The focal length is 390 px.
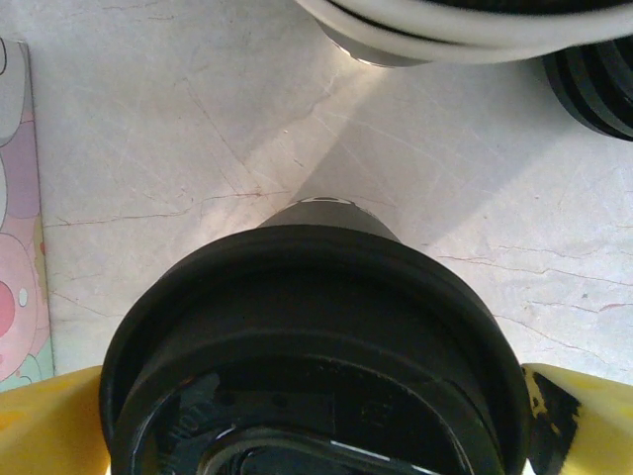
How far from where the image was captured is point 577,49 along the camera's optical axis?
0.121 meters

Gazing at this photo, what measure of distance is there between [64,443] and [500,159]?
0.175 meters

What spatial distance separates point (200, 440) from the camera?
6.7 centimetres

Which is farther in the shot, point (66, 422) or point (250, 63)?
point (250, 63)

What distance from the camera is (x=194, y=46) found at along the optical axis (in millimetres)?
162

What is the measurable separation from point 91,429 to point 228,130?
0.126 m

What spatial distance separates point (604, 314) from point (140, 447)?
0.207 m

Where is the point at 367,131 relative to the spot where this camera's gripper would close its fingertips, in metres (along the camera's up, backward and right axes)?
(0.081, -0.074, 0.022)

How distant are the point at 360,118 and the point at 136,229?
4.62 inches

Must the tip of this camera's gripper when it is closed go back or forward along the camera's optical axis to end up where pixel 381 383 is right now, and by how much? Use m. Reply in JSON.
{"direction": "back", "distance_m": 0.033}

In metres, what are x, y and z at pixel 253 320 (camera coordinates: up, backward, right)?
(-0.013, -0.061, -0.009)

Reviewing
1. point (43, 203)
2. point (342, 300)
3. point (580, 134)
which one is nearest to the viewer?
point (342, 300)

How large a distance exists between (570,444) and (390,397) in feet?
0.138

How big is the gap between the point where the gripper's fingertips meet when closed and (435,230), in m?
0.109

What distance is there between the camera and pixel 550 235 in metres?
0.175

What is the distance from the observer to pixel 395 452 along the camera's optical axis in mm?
64

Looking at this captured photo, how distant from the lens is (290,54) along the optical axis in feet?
0.526

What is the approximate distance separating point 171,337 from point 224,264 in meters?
0.016

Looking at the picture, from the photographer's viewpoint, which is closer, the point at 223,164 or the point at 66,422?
the point at 66,422

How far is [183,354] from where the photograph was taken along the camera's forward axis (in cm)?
6.1

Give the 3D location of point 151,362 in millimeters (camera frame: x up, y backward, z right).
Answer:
(-22, -68, -28)

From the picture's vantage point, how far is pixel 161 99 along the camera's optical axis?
0.169m

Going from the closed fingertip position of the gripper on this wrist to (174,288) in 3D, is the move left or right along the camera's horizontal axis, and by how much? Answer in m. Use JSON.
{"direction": "left", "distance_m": 0.027}

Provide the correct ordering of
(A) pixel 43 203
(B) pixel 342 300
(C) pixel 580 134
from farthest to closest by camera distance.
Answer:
(A) pixel 43 203, (C) pixel 580 134, (B) pixel 342 300

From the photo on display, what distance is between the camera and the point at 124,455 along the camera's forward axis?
2.74 inches

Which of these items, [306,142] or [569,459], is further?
[306,142]

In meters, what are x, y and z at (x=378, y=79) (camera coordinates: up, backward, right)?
(0.066, -0.161, 0.028)
